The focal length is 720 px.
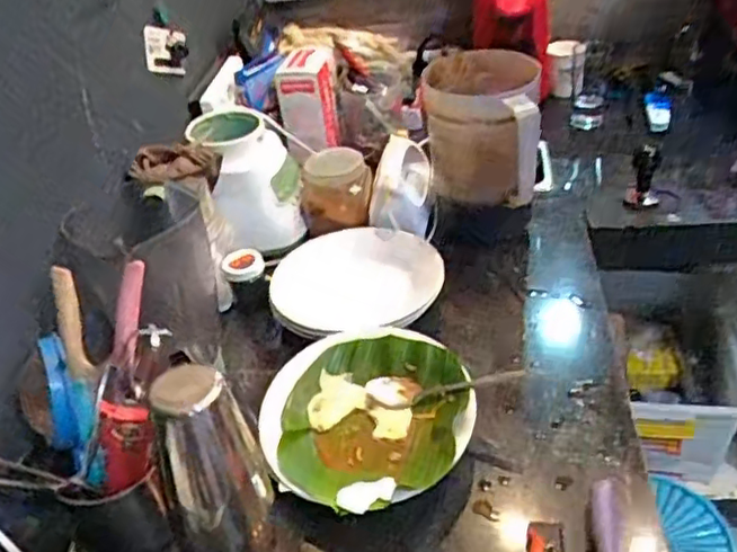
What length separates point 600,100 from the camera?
1371 millimetres

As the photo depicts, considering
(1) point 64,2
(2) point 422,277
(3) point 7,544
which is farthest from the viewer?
(2) point 422,277

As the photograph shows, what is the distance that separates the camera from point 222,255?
1.030 metres

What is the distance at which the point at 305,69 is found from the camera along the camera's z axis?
1201mm

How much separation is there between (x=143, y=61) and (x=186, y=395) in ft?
1.943

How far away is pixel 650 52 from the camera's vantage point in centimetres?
143.9

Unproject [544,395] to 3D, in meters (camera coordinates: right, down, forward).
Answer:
(0.200, 0.136, 0.814)

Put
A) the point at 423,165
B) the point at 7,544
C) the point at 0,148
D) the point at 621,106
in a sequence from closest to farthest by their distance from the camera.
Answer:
1. the point at 7,544
2. the point at 0,148
3. the point at 423,165
4. the point at 621,106

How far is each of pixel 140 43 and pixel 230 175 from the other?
20.8 centimetres

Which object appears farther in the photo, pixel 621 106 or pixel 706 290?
pixel 706 290

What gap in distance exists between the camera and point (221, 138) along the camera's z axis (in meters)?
1.007

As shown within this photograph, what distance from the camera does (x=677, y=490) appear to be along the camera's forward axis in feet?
4.526

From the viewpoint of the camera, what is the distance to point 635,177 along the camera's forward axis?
1.130 m

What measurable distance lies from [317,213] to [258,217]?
0.284 feet

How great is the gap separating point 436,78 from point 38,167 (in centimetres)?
55.6

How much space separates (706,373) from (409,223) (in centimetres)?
88.7

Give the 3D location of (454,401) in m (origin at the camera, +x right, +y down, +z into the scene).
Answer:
(0.092, 0.133, 0.761)

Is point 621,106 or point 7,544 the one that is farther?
point 621,106

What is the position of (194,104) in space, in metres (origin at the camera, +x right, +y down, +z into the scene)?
(-0.270, -0.267, 1.112)

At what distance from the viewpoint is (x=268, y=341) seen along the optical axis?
3.457 feet

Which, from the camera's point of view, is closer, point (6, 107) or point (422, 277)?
point (6, 107)

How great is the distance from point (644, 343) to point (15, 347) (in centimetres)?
127.2

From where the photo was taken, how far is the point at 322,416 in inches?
31.70
